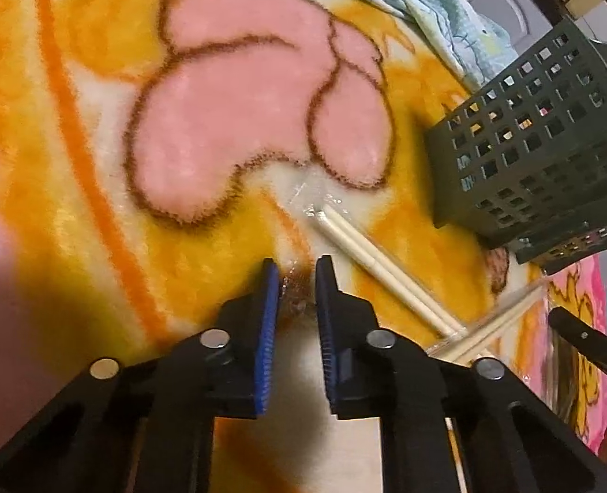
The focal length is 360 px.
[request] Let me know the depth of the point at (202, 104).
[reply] Approximately 0.125 meters.
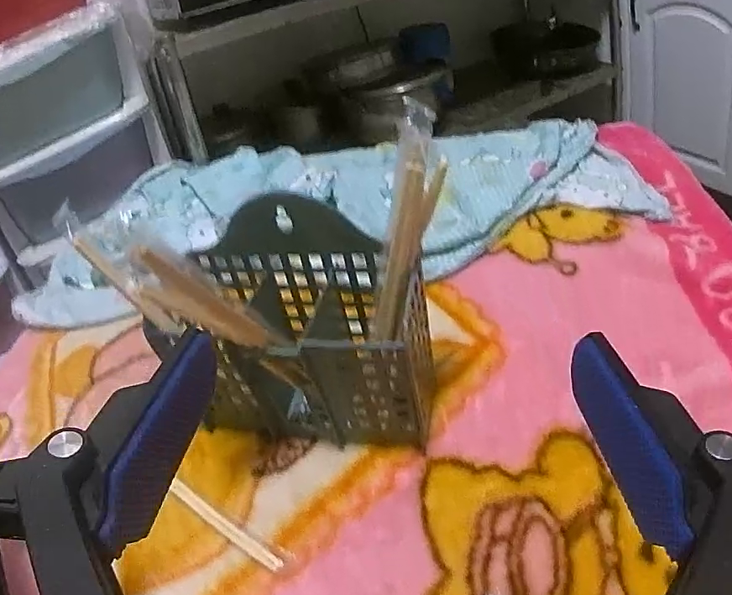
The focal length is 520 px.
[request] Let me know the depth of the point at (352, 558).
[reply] Approximately 0.288 meters.
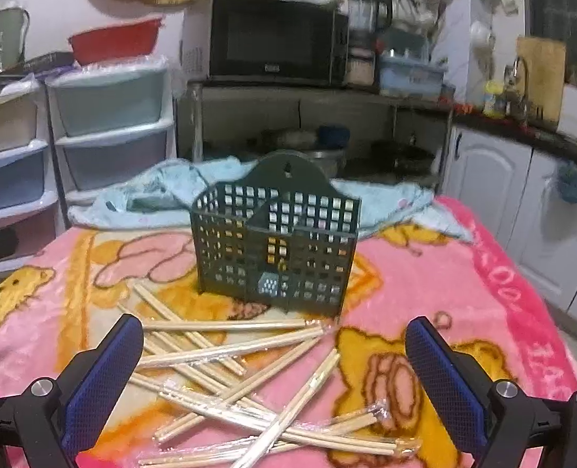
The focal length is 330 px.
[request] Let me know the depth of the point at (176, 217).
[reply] Approximately 0.551 meters.
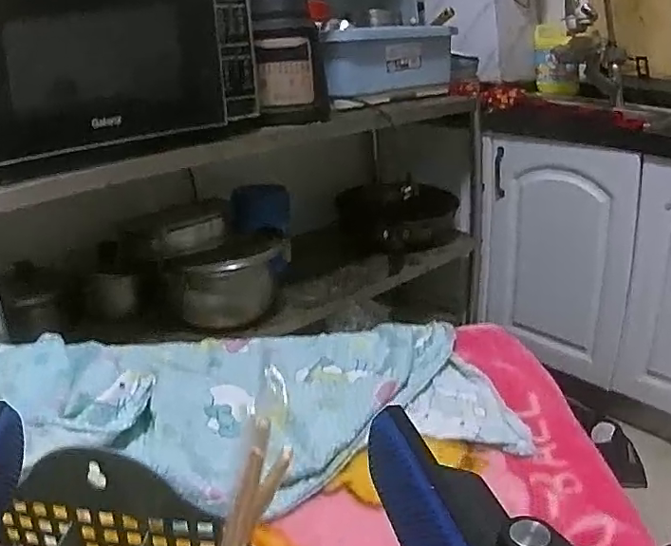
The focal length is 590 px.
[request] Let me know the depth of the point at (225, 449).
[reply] Approximately 0.494 meters.
